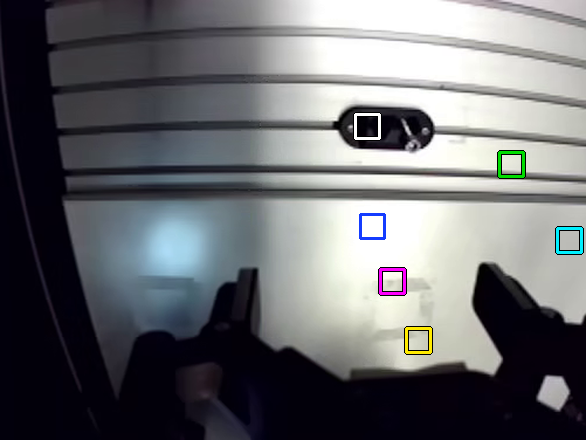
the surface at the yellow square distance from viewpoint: 60 cm
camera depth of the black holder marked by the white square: 46 cm
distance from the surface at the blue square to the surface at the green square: 19 cm
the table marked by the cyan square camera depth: 53 cm
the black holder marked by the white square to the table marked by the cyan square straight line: 33 cm
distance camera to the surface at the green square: 49 cm
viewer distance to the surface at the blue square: 52 cm
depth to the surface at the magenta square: 55 cm
